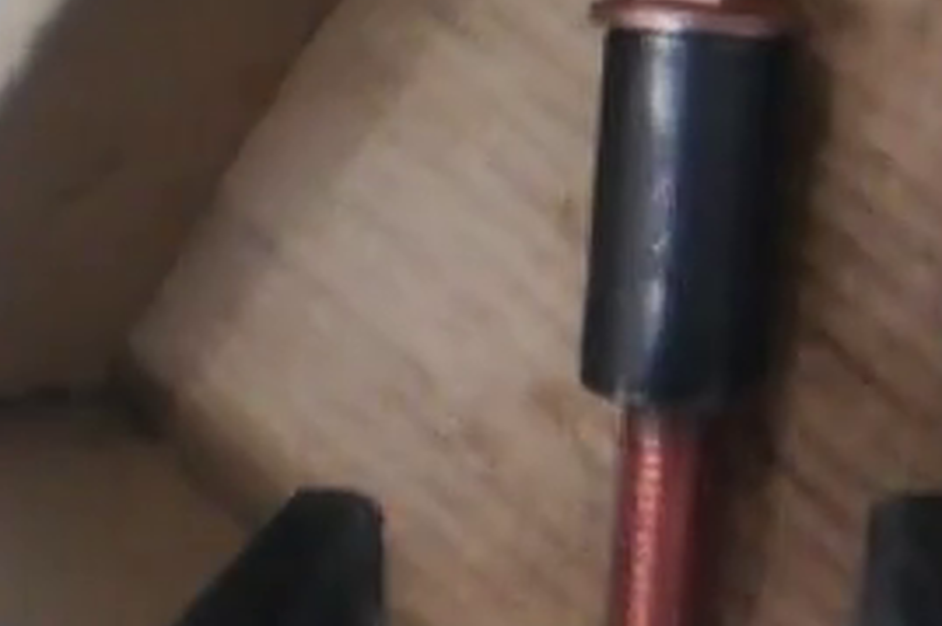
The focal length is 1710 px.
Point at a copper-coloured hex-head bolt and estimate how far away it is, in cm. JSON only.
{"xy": [695, 92], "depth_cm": 15.9}
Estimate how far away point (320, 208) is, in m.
0.18
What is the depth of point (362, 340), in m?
0.18
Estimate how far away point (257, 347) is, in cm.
18.8
